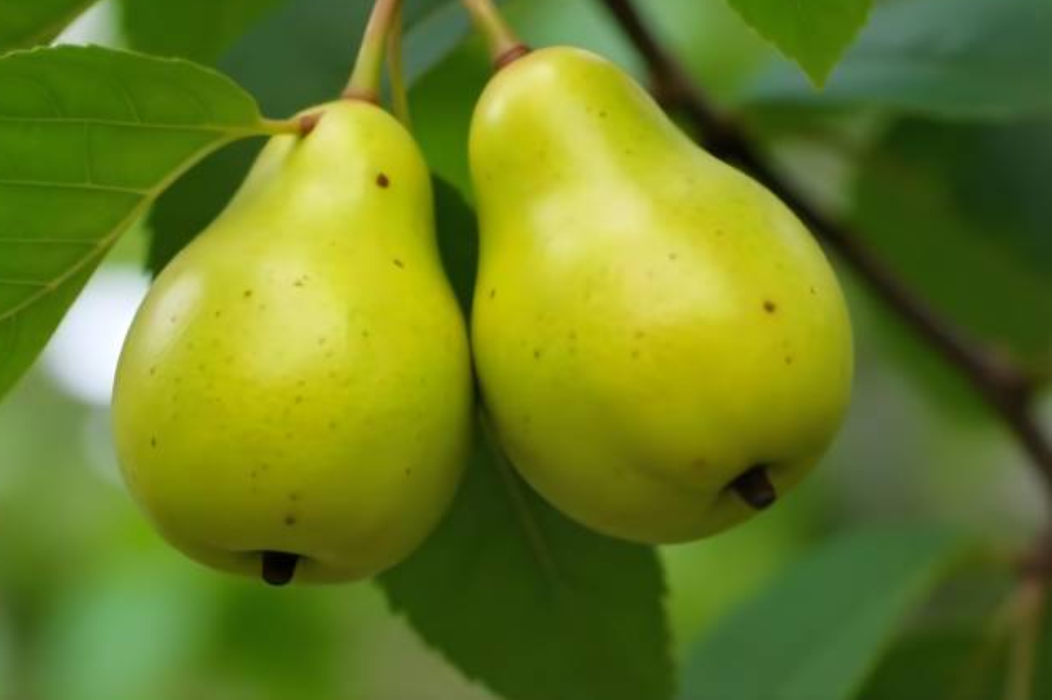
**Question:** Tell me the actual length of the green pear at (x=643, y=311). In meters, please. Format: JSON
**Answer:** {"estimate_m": 0.082}

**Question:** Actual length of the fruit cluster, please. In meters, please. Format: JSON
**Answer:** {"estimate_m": 0.117}

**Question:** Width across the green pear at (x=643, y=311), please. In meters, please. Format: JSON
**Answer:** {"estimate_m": 0.057}

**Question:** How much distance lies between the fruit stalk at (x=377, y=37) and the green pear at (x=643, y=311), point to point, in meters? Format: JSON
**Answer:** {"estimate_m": 0.090}

